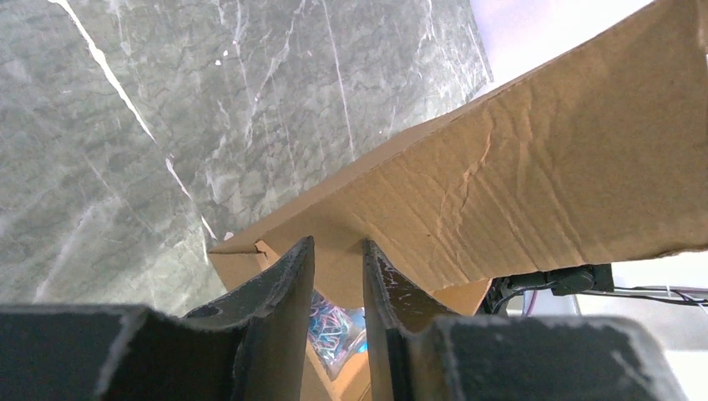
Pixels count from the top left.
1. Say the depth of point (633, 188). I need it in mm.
106 millimetres
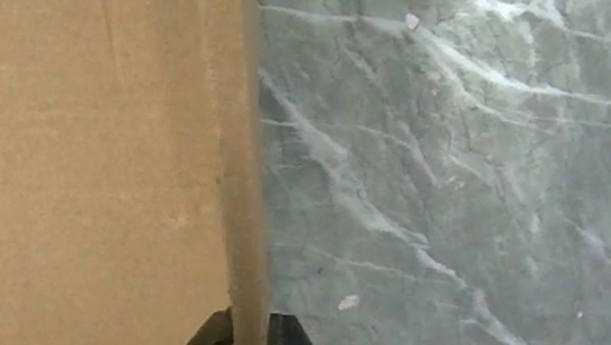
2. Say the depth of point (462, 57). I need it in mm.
161 millimetres
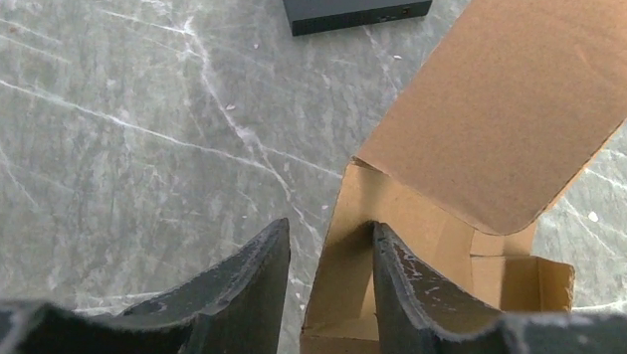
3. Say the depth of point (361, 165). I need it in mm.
148 millimetres
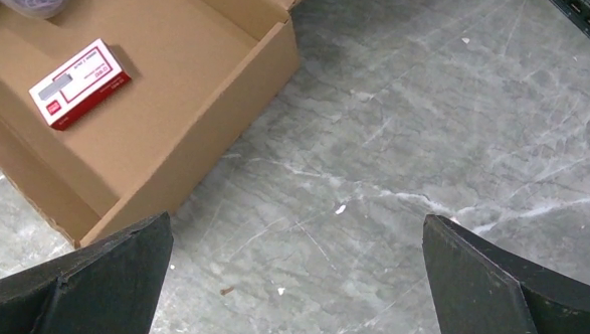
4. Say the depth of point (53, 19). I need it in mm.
374 millimetres
